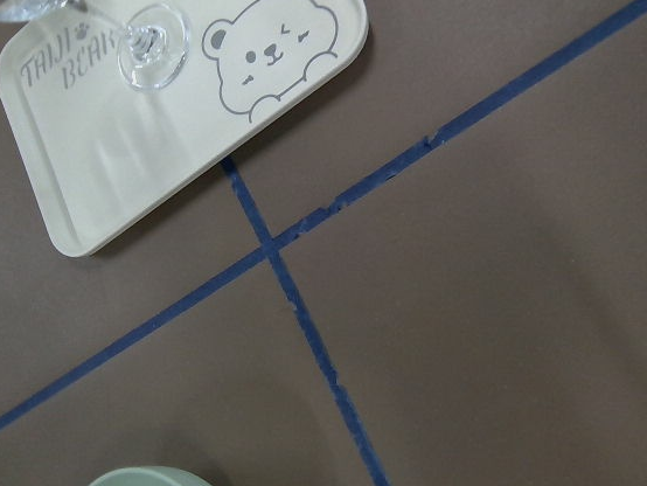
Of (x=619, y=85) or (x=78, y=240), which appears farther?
(x=78, y=240)

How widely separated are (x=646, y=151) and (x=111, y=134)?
383mm

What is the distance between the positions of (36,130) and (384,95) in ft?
1.042

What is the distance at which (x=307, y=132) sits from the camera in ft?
1.233

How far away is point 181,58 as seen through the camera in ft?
1.389

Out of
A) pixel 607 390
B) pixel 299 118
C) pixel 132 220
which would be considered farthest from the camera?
pixel 132 220

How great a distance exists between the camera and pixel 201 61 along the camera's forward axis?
417 mm

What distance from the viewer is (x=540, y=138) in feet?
1.032

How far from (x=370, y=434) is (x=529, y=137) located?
205 millimetres

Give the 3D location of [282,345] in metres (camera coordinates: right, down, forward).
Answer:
(-0.028, 0.070, 0.367)

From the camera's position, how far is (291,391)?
1.184 ft

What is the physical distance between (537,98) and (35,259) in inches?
16.38

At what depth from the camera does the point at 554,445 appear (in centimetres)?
29.5

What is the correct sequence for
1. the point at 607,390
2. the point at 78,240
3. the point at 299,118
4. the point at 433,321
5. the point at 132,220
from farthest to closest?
1. the point at 78,240
2. the point at 132,220
3. the point at 299,118
4. the point at 433,321
5. the point at 607,390

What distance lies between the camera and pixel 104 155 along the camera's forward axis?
1.464 feet

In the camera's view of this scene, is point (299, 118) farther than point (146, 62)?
No

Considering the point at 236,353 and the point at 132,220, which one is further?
the point at 132,220

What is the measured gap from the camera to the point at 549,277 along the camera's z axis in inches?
12.01

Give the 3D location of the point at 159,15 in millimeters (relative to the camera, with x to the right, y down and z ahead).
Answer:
(-131, -181, 435)

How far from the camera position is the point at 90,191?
44.8cm

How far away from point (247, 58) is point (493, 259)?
22.9 cm

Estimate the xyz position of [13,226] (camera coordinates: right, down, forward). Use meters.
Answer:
(-0.276, -0.015, 0.484)

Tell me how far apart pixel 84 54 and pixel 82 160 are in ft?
0.306
